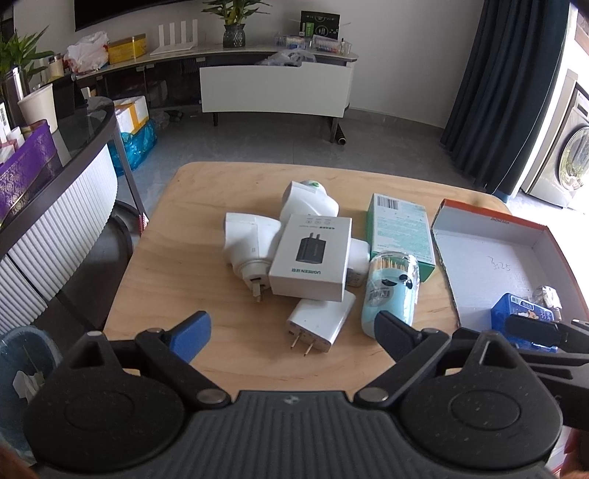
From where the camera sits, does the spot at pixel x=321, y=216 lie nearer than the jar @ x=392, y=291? Nope.
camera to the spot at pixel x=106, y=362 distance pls 6.5 centimetres.
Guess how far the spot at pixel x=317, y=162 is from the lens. 114.3 centimetres, roughly.
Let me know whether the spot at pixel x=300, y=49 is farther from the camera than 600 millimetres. Yep.
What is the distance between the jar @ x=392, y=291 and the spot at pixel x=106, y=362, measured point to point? It's about 20.2 centimetres.
